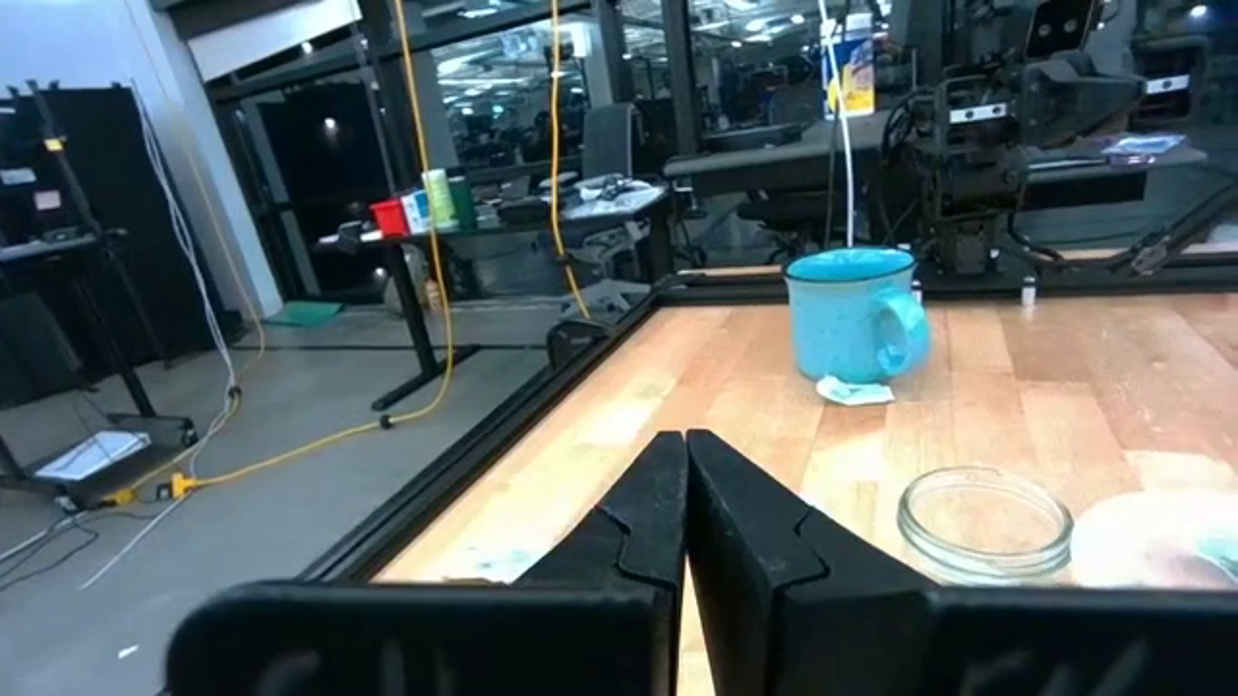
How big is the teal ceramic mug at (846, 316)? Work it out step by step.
Physical span ≈ 10.2 cm
Opposite edges: (792, 324), (921, 307)
Apparent span = √((921 − 792)² + (324 − 307)²) = 130 px
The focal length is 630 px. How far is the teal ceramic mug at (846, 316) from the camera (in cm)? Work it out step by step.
Distance from the camera = focal length × physical span / apparent span = 630 × 10.2 / 130 = 49.4 cm
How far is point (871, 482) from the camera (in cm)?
40.3
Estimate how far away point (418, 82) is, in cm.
378.6
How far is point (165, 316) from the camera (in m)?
3.805
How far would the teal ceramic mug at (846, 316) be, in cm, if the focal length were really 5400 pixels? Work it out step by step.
Distance from the camera = focal length × physical span / apparent span = 5400 × 10.2 / 130 = 423.7 cm
